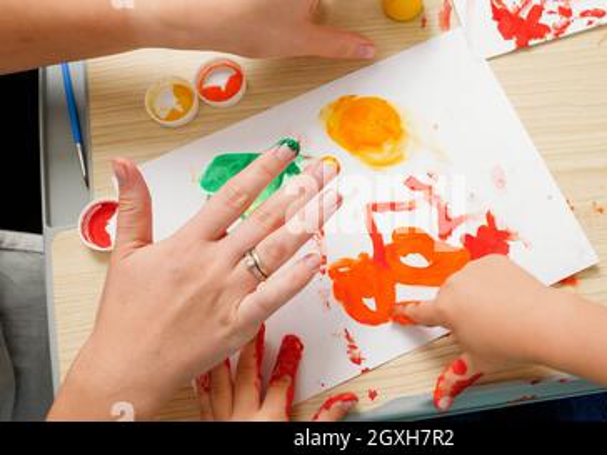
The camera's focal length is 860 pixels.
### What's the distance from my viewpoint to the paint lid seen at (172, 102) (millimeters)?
The paint lid seen at (172, 102) sits about 660 millimeters away.

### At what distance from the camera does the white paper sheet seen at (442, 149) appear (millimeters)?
The depth is 655 millimeters.

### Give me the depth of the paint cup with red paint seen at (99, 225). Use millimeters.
Close to 641 millimeters.

